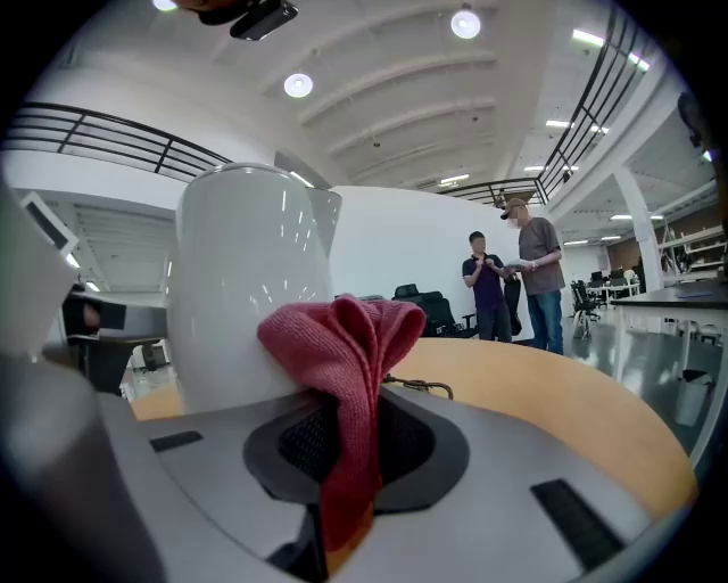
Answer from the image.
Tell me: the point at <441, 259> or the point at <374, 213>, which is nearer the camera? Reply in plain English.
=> Depth-wise, of the point at <441, 259> and the point at <374, 213>, the nearer is the point at <441, 259>.
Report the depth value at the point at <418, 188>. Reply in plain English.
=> Relative to the camera, the point at <418, 188> sits at a depth of 6.2 m.
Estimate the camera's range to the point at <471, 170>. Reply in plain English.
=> The distance between the lens and the point at <471, 170> is 5.1 m.
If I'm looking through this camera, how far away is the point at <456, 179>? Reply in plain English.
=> The camera is separated from the point at <456, 179> by 5.4 m.
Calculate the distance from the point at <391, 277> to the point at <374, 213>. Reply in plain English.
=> Going straight from the point at <391, 277> to the point at <374, 213> covers 1.3 m.
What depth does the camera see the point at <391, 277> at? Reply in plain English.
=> The distance between the camera and the point at <391, 277> comes out to 2.9 m.
